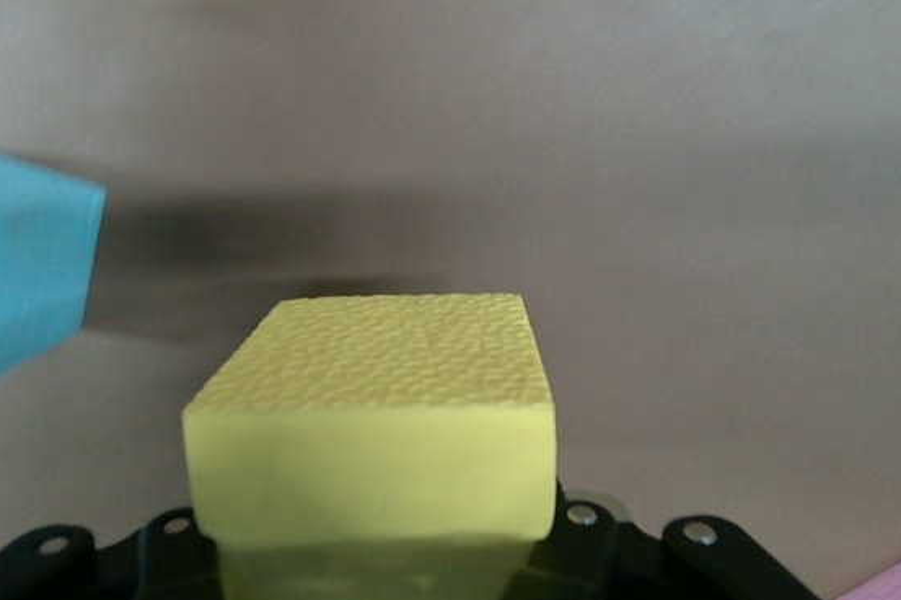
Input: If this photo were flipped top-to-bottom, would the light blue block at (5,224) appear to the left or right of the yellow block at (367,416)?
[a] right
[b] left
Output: [b]
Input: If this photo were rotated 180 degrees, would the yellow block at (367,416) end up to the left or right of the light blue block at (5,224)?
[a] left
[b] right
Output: [a]
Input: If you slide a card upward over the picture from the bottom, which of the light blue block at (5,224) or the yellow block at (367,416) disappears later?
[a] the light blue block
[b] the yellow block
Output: [a]
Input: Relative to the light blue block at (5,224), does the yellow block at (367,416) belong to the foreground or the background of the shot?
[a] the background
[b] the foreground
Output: [b]
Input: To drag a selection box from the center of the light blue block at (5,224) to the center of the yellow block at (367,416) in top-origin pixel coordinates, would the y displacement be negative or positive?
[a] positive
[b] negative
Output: [a]
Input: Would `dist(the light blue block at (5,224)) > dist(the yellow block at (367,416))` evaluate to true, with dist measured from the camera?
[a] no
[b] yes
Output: [b]
